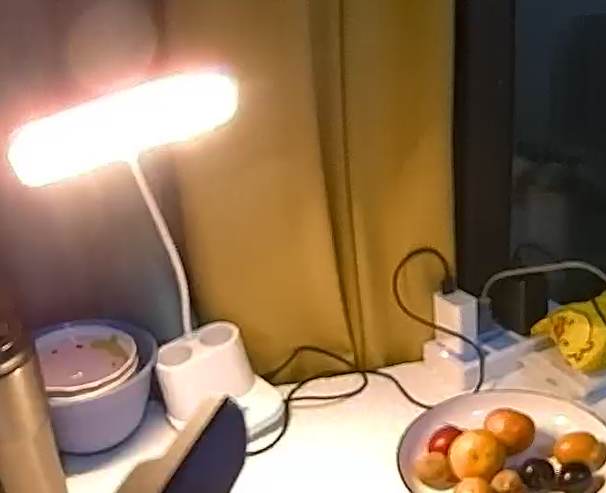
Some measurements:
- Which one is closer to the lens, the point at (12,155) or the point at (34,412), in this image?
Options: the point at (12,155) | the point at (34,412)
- the point at (12,155)
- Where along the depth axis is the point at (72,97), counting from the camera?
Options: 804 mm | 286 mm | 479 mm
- 479 mm
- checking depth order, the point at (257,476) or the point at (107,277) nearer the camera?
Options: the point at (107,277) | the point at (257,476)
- the point at (257,476)
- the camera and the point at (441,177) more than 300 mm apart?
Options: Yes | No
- Yes
